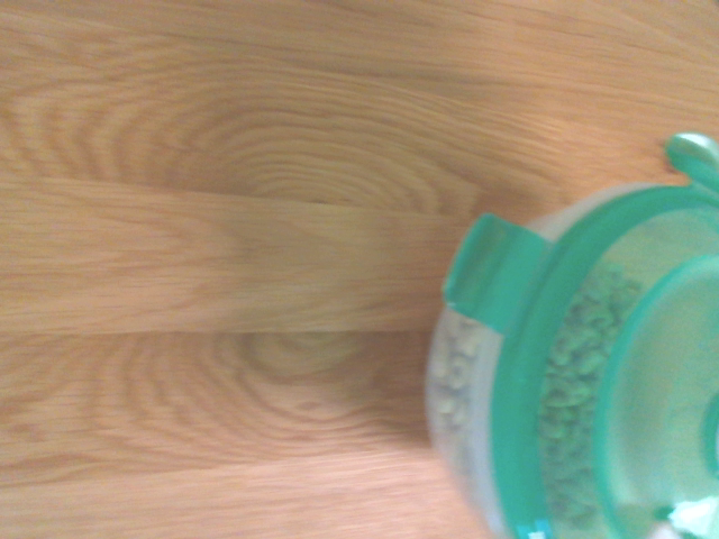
1. What's the distance from my viewpoint to the surface at 97,124? Roughly is fine.
0.23 meters
2. Which of the surface at 28,332 and the surface at 249,434 is the camera farther from?
the surface at 249,434
3. How far away does the surface at 279,143 sit from the point where this was shot? Roughly is fine.
0.26 meters
